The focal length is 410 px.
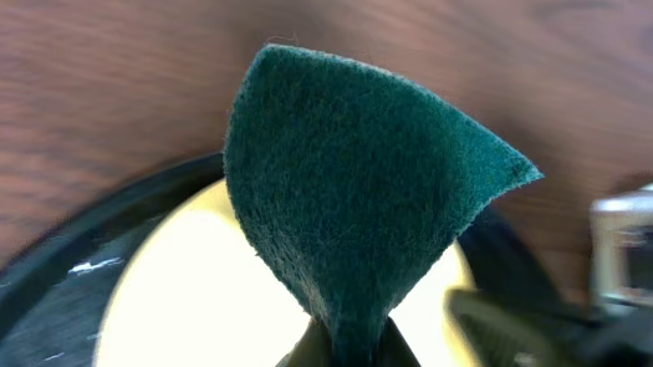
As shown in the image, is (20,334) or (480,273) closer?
(20,334)

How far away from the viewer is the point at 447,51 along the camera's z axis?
280mm

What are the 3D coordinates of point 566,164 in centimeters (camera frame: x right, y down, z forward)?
(18.4, -1.4, 29.7)

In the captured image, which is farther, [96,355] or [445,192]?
[96,355]

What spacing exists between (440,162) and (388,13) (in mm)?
216

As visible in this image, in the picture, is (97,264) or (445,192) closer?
(445,192)

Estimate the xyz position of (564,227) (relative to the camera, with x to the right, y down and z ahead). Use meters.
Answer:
(0.175, 0.032, 0.285)

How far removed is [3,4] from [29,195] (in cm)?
9.1

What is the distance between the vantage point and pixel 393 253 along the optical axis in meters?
0.080

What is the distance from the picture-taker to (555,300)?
0.269 m

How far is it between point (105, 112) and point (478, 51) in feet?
0.794

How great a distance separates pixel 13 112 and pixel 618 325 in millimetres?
283

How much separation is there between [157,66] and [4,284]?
0.119 m

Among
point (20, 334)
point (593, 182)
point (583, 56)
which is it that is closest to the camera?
point (20, 334)

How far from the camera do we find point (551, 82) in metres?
0.308

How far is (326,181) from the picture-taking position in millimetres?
84

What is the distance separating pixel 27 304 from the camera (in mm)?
172

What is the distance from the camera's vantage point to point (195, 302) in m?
0.196

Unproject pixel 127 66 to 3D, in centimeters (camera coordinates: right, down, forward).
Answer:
(-10.0, -5.9, 21.1)

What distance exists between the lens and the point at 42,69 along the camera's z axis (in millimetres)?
199

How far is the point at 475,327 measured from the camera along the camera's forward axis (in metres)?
0.210

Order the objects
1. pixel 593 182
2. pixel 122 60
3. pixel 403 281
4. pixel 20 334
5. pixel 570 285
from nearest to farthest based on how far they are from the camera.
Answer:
pixel 403 281 < pixel 20 334 < pixel 122 60 < pixel 570 285 < pixel 593 182

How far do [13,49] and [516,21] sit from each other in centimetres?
32.0
